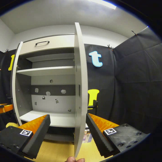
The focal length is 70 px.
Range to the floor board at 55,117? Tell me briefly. Looks like 51 cm.
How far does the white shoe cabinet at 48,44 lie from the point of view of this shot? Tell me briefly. Its depth is about 41 cm.
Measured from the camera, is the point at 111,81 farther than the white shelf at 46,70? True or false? true
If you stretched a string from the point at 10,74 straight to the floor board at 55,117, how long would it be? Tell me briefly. They're about 92 cm apart.
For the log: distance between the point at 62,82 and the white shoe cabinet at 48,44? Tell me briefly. Somewhere around 43 cm.
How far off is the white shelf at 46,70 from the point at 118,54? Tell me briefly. Estimated: 99 cm.
